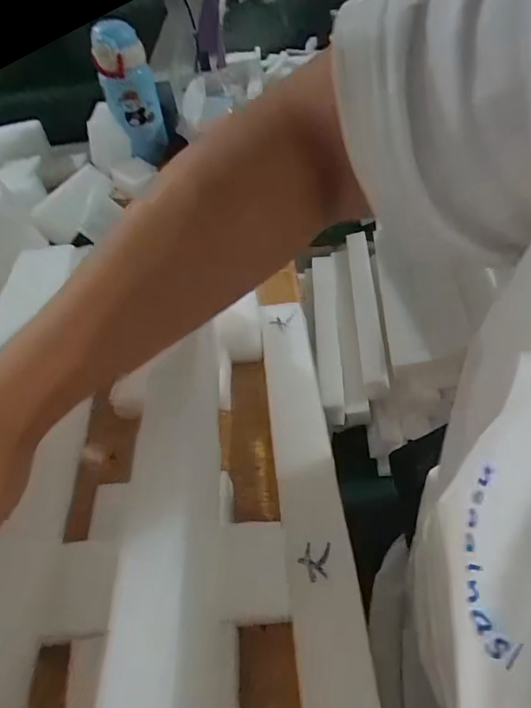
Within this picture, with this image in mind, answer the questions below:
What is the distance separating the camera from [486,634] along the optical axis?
143mm

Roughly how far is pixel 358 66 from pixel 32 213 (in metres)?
0.45

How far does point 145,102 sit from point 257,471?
56.9 cm

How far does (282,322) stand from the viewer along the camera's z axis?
0.42 metres

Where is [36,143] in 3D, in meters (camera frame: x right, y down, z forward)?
(-0.375, -0.345, 0.702)

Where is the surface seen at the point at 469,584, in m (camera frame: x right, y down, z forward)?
(0.071, 0.080, 0.149)

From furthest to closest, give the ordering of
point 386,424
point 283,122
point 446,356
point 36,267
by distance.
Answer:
1. point 386,424
2. point 446,356
3. point 36,267
4. point 283,122

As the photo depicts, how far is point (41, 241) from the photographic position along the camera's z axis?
1.687 feet

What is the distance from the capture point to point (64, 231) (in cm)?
51.2

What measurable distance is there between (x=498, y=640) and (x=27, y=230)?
56.6 centimetres

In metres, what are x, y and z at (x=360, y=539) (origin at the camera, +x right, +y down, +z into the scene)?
(0.102, 0.199, 0.459)

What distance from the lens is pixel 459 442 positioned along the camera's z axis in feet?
0.76

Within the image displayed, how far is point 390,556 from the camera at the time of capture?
359 millimetres

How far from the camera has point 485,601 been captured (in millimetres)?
143

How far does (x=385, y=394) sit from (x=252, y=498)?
2.134ft

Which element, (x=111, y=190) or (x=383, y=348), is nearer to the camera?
(x=111, y=190)

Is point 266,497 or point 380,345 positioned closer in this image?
point 266,497

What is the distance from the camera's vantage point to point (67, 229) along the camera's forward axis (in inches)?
20.19

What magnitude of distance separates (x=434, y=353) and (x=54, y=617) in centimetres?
77.3

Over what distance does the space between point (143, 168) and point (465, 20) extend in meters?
0.56

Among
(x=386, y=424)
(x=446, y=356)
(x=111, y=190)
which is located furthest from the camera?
(x=386, y=424)

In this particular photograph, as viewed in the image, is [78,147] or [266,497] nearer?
[266,497]

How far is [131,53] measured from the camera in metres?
0.60
